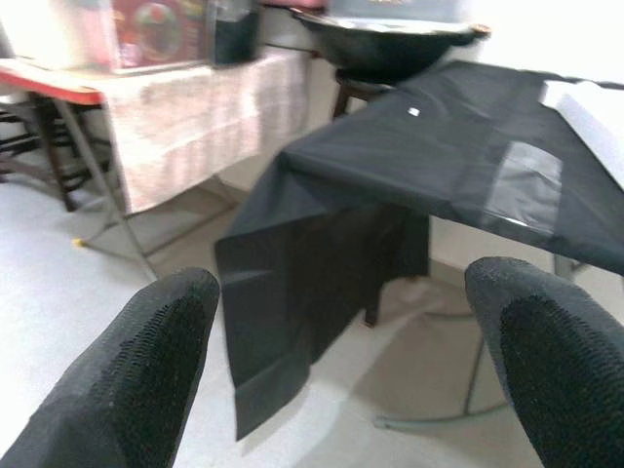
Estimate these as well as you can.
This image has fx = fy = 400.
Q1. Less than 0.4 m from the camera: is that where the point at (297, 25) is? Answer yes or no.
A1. no

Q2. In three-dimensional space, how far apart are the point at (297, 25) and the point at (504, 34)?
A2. 0.488 m

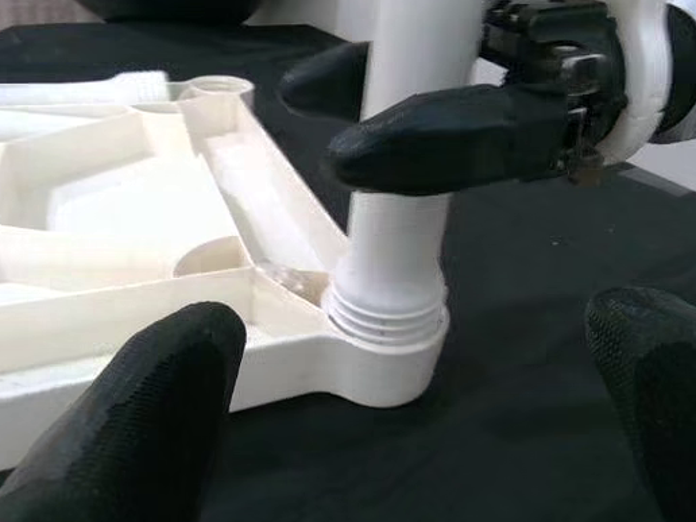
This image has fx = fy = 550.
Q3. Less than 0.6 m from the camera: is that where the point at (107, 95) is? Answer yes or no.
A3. yes

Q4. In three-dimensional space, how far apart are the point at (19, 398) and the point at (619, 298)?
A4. 0.199 m

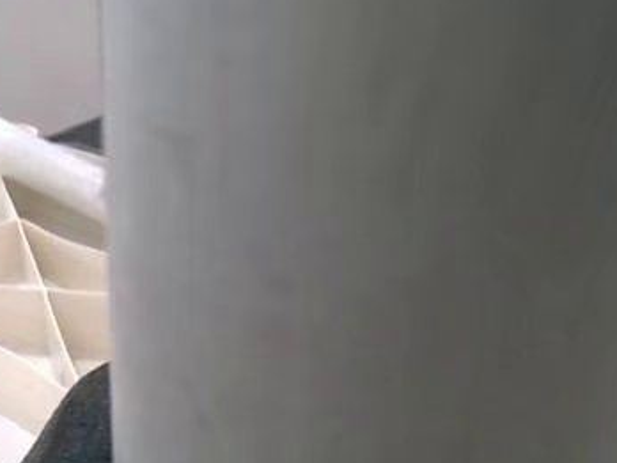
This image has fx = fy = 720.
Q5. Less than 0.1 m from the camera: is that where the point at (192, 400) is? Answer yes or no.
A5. yes

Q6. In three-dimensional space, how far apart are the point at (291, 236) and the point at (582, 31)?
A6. 0.020 m

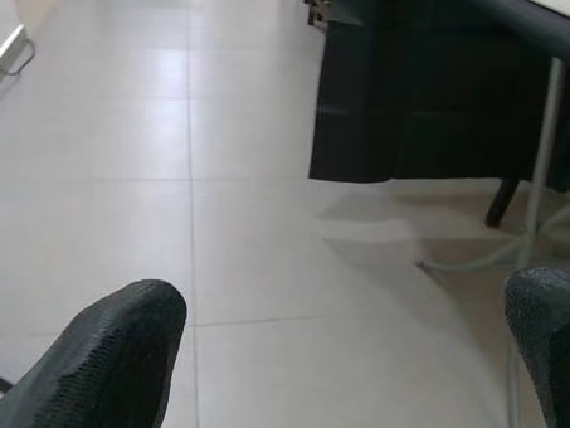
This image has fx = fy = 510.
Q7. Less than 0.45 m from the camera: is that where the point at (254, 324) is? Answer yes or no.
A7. no

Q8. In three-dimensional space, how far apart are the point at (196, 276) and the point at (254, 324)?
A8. 0.183 m

